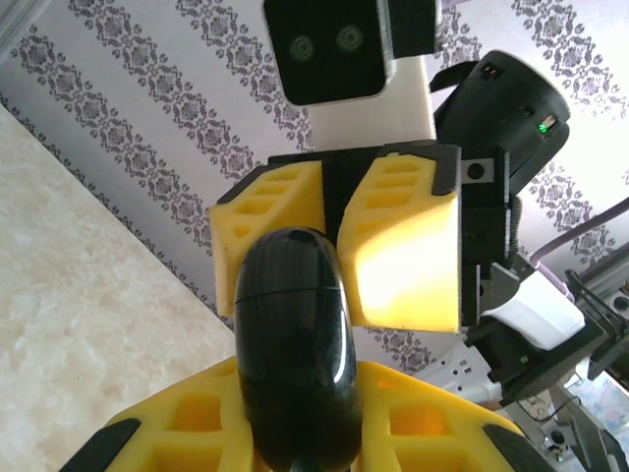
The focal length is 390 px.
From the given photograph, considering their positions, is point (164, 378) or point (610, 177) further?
point (610, 177)

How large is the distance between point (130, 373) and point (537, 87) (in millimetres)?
498

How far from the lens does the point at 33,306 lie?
42.7cm

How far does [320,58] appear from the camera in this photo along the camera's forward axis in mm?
142

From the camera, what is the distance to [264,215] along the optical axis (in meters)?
0.103

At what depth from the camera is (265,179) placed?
0.130 metres

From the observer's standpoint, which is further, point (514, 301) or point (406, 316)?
point (514, 301)

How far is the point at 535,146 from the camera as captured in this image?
20.7cm

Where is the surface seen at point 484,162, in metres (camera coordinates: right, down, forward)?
(0.067, -0.029, 0.146)

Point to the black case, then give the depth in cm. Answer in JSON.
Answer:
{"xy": [296, 344], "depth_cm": 6.4}

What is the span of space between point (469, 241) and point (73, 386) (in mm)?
432

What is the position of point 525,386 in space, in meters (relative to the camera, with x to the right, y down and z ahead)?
(0.233, 0.158, 0.410)

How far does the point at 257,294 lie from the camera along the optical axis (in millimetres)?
68

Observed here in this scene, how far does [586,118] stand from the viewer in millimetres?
655

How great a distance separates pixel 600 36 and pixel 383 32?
27.82 inches

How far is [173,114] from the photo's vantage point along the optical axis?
0.678m

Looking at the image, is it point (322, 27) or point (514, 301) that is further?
point (514, 301)

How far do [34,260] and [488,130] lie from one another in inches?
20.17
